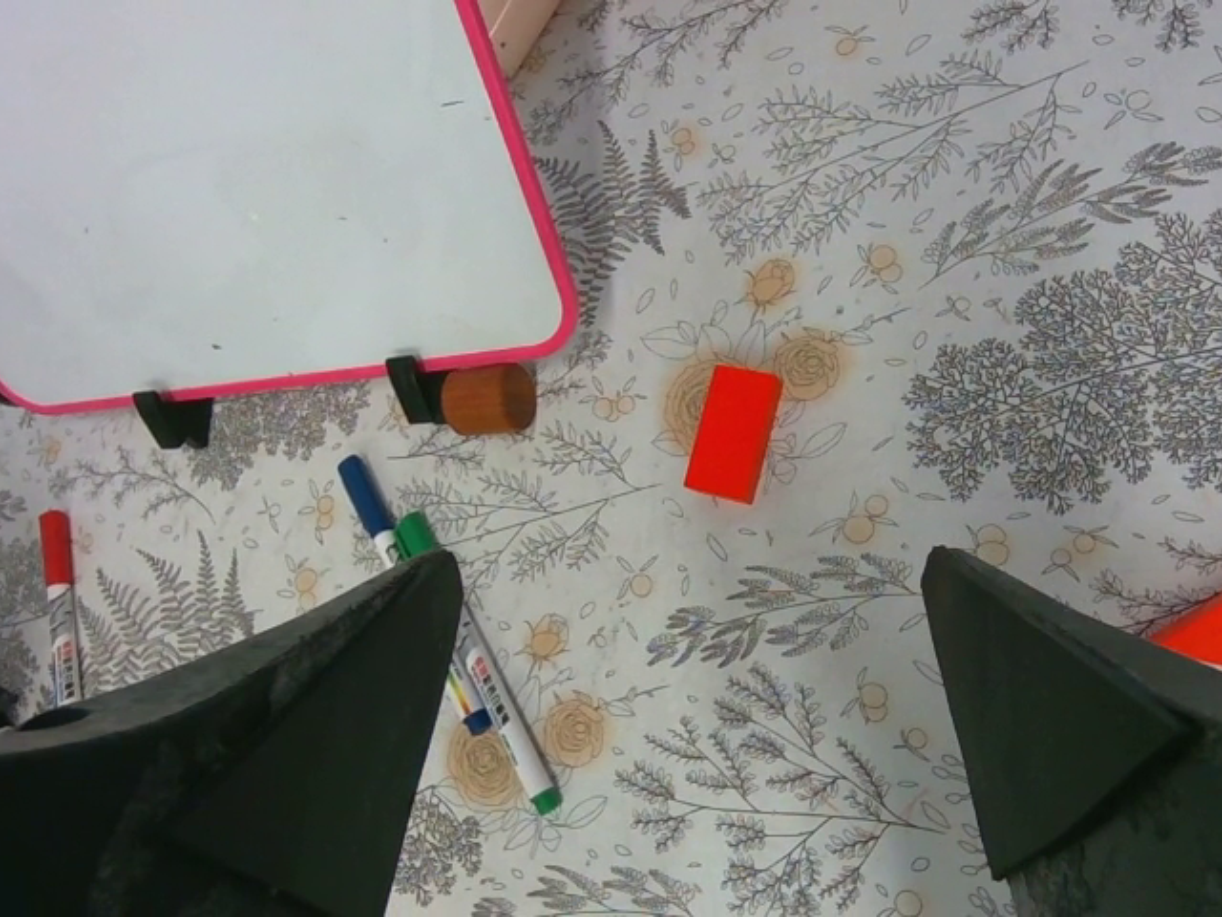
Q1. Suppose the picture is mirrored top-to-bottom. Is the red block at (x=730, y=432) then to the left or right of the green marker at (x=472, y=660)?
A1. right

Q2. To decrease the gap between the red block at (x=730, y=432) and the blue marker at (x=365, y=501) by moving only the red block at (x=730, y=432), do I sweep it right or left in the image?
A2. left

